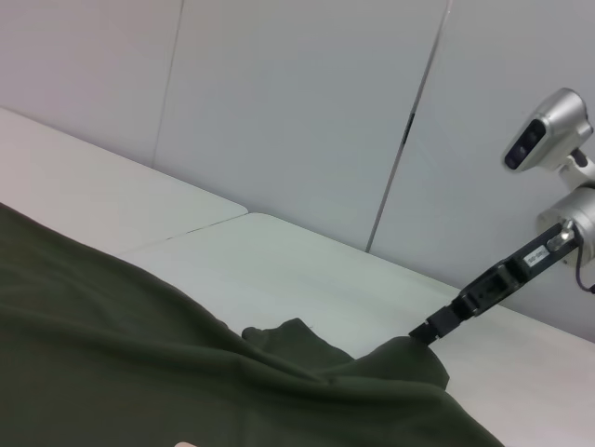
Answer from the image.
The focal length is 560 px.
Is the point at (x=37, y=292) more remote from the camera than the point at (x=279, y=185)? Answer yes or no.
=> No
Depth estimate for the point at (x=193, y=53), please.
=> 85.5 cm
Between the point at (x=313, y=51) and the point at (x=196, y=369), what's closest to the camera?
=> The point at (x=196, y=369)
Which is nearest the camera out of the point at (x=281, y=38) and the point at (x=375, y=393)?
=> The point at (x=375, y=393)
